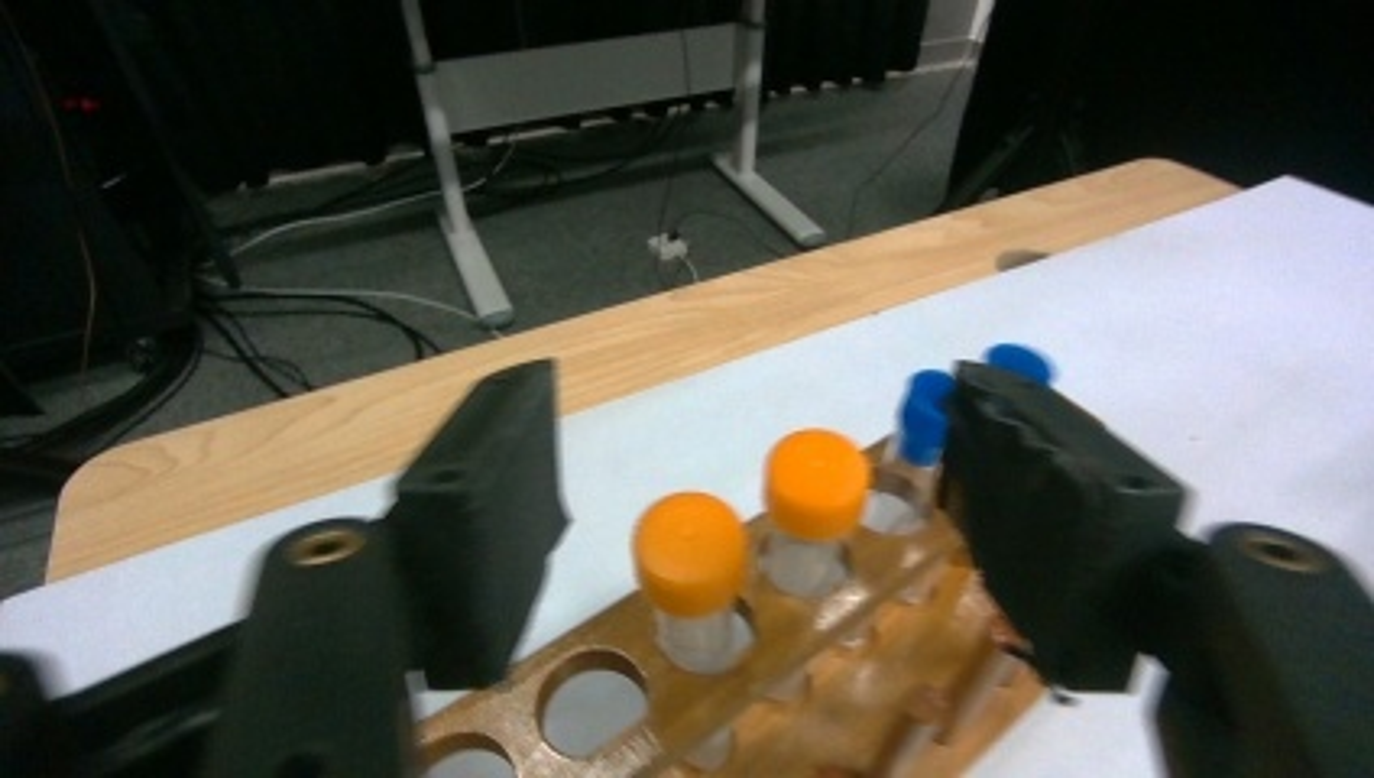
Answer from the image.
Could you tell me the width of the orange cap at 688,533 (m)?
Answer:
about 0.020 metres
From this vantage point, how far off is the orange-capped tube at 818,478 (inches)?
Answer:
about 5.4 inches
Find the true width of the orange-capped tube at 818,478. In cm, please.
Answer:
about 1.8 centimetres
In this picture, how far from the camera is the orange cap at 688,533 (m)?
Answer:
about 0.128 metres
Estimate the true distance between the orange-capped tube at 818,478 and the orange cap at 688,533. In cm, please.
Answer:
about 2.9 centimetres
